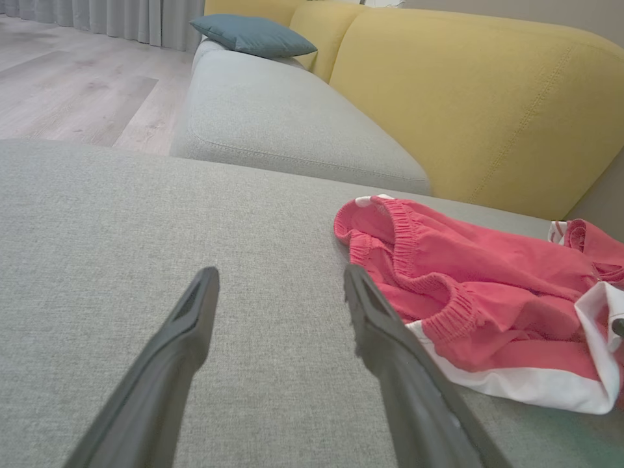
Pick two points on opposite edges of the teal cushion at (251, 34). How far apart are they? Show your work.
Real size ≈ 65.2 cm
Edges: (193, 20), (316, 51)
Size in the image = sqrt((316 - 193)^2 + (51 - 20)^2) = 127 px
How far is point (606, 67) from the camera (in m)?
0.530
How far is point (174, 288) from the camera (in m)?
0.219
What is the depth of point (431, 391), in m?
0.062
